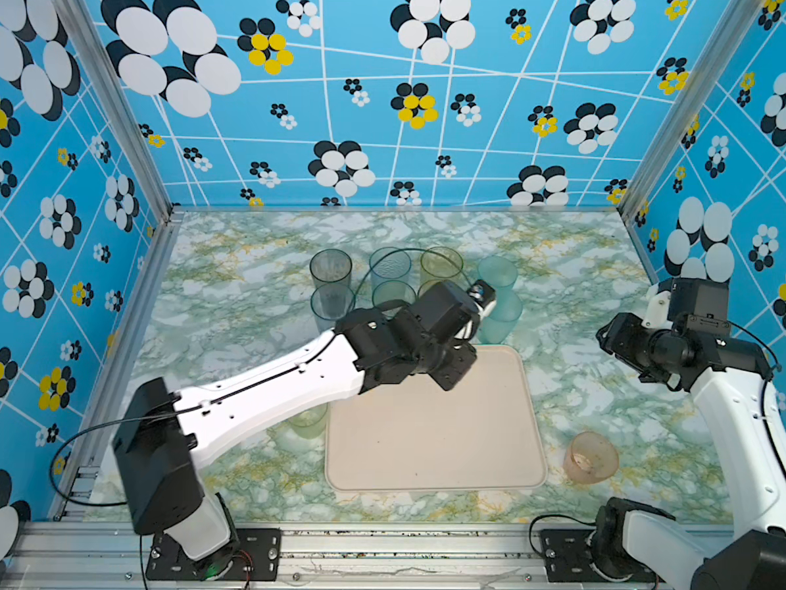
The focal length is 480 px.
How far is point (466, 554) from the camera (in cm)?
76.4
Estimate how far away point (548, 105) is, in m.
1.047
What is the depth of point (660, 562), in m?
0.561
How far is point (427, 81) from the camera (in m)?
1.008
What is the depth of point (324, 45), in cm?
94.9
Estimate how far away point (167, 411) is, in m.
0.478
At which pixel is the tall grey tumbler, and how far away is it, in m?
(339, 266), 0.968 m
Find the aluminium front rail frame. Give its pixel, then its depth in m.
(100, 574), 0.744 m
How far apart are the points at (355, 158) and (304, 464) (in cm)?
67.7
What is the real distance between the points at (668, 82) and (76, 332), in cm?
128.0
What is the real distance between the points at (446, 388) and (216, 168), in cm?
79.7
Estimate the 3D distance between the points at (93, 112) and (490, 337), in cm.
90.8
